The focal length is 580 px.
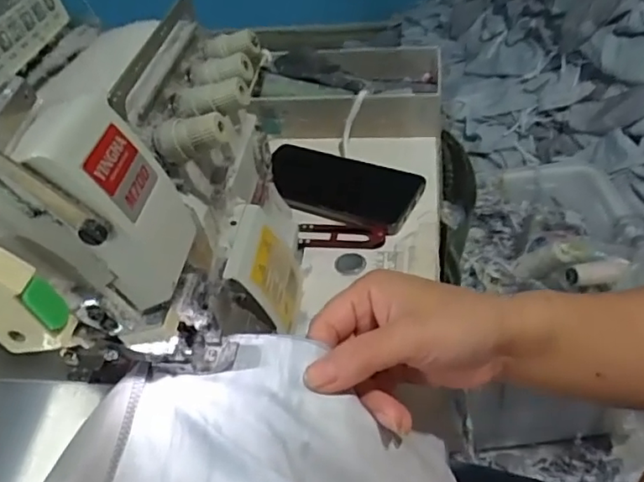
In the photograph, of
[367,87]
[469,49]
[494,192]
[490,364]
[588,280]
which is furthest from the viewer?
[469,49]

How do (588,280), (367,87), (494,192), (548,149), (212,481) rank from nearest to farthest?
1. (212,481)
2. (367,87)
3. (588,280)
4. (494,192)
5. (548,149)

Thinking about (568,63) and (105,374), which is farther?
(568,63)

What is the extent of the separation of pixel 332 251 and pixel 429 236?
0.292ft

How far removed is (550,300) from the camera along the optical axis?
0.343 meters

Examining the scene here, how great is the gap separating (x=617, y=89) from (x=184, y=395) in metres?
1.948

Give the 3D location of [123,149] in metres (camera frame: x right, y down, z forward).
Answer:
(-0.084, -0.039, 0.247)

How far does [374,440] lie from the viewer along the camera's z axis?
0.996 feet

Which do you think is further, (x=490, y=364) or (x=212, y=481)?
(x=490, y=364)

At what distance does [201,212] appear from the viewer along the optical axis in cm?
32.7

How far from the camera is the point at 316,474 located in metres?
0.271

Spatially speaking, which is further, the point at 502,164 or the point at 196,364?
the point at 502,164

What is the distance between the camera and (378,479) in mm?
296

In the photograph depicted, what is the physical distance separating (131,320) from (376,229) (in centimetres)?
28.8

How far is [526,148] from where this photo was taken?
1.952 metres

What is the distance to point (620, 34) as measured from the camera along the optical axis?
1808 mm

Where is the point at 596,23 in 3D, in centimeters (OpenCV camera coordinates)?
(89.6, -70.8, 187.2)

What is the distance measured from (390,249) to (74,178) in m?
0.330

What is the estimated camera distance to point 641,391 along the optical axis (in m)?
0.379

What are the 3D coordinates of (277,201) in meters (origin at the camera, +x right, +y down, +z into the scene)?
(-0.038, -0.034, 0.500)

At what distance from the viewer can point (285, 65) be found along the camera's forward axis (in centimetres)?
68.8

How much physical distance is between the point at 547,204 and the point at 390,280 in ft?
3.541
